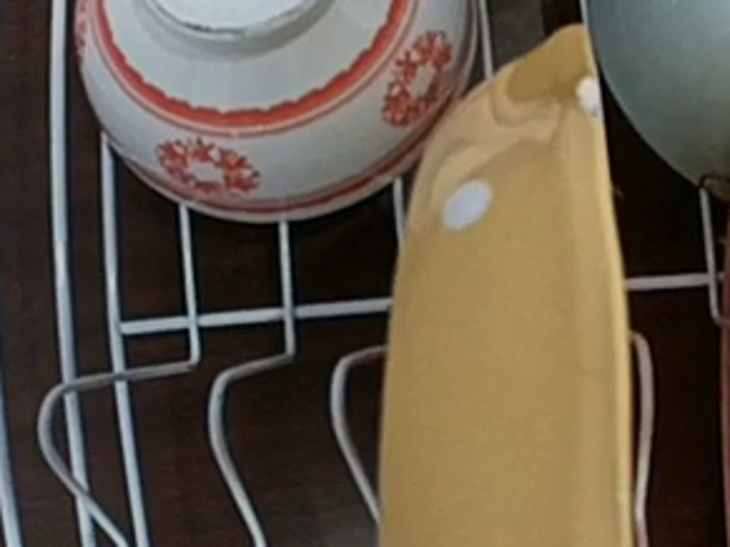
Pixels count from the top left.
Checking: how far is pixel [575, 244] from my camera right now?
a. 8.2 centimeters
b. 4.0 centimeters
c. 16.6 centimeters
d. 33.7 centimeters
a
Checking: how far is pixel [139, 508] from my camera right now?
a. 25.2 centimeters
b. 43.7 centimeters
a
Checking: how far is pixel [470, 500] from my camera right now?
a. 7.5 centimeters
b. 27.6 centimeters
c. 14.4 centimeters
a
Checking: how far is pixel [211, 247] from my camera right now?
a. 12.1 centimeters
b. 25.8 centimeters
b
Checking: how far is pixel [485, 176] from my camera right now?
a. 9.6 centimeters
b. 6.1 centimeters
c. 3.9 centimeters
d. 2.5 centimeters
a
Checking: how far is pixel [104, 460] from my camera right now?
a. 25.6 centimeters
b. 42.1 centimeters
a
